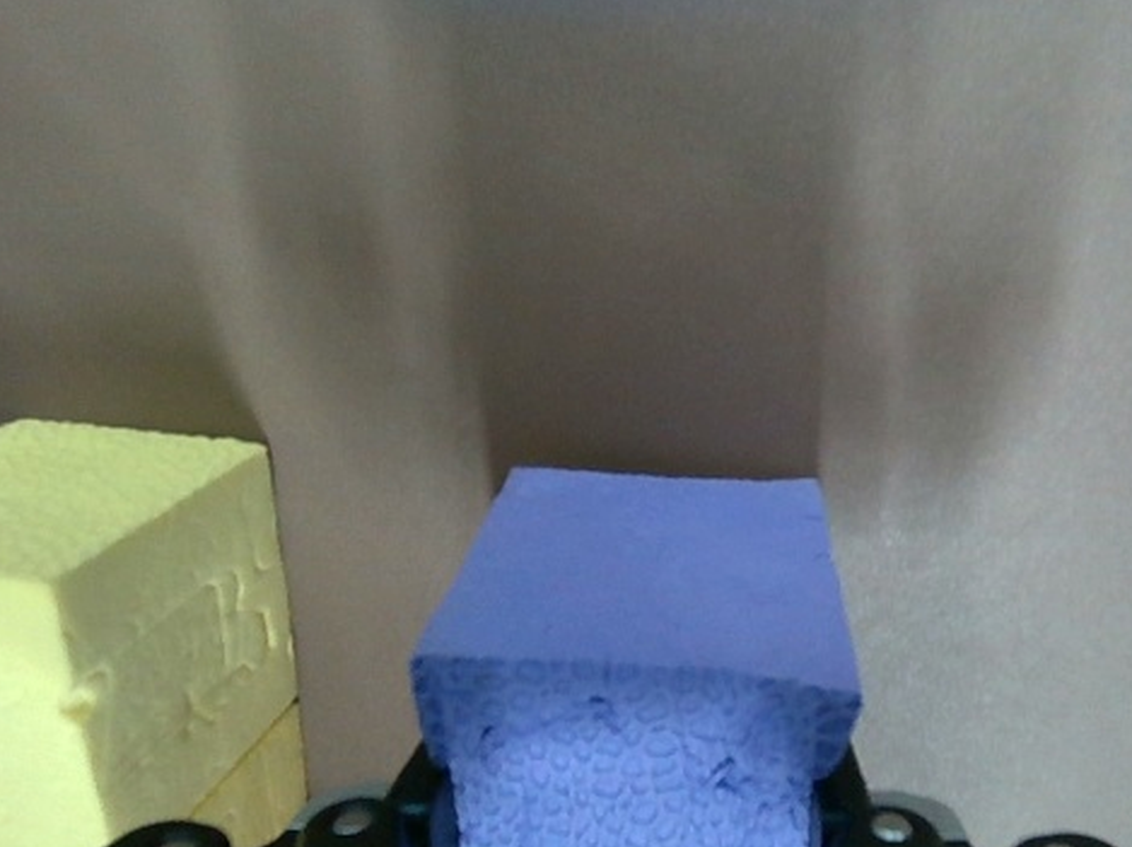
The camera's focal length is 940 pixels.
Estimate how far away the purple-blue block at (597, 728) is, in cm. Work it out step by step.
Actual span ~ 5.7 cm
Edges: (421, 721), (847, 738)
Span in pixels = sqrt((847 - 421)**2 + (738 - 721)**2) = 426 px
Depth = focal length * actual span / span in pixels = 940 * 5.7 / 426 = 12.6 cm
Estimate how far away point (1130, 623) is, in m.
0.180
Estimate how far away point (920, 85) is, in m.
0.153
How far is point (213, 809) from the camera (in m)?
0.187
